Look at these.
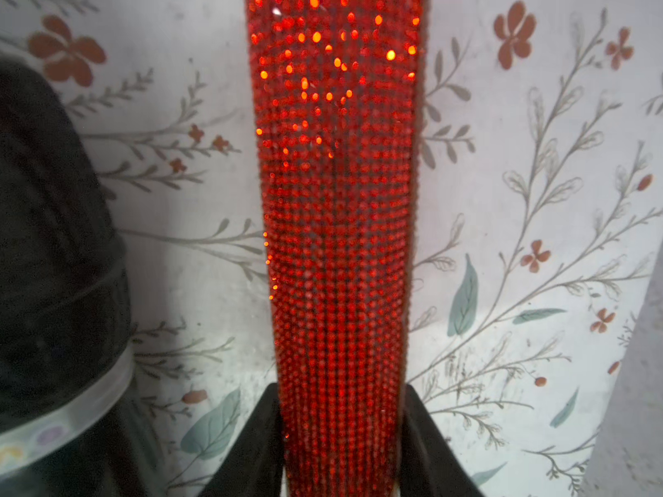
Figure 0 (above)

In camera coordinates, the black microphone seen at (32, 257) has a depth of 0.050 m.
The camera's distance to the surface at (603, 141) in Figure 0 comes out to 0.107 m.
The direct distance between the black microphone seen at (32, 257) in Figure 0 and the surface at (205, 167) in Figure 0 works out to 0.044 m.
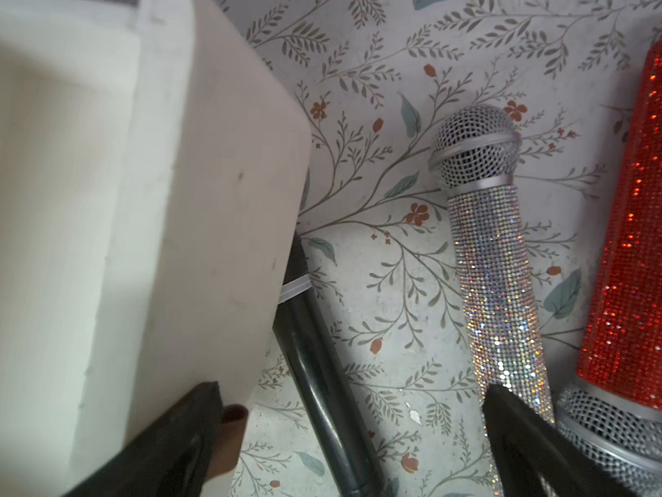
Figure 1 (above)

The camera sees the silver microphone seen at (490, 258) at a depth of 0.151 m.
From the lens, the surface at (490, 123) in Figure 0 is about 0.096 m away.
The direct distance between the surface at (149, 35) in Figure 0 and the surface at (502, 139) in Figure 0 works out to 0.113 m.
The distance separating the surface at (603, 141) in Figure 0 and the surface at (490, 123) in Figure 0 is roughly 0.054 m.
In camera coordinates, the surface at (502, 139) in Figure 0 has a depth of 0.098 m.
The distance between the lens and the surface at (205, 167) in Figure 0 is 0.083 m.
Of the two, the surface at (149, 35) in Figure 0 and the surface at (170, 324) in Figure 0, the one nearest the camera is the surface at (149, 35) in Figure 0.
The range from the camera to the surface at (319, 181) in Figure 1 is 0.214 m.
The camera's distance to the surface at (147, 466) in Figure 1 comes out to 0.069 m.
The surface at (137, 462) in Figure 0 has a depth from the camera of 0.081 m.
